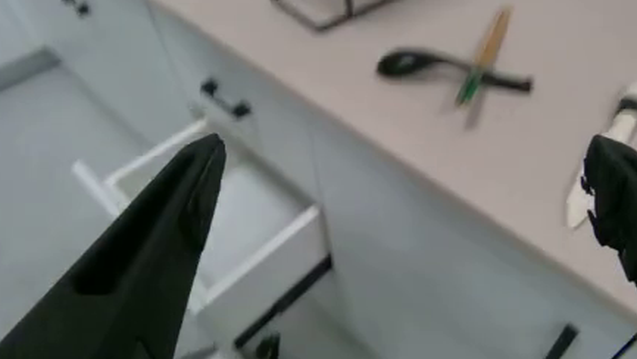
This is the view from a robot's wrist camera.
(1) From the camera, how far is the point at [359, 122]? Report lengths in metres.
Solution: 0.476 m
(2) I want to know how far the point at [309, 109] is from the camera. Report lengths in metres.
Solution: 0.516 m
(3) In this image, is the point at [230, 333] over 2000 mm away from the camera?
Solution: no
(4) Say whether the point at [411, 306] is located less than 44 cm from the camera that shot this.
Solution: no
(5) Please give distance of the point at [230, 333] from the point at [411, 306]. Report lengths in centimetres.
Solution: 27.6 cm
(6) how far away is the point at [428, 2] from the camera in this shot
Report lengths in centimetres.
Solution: 60.8 cm
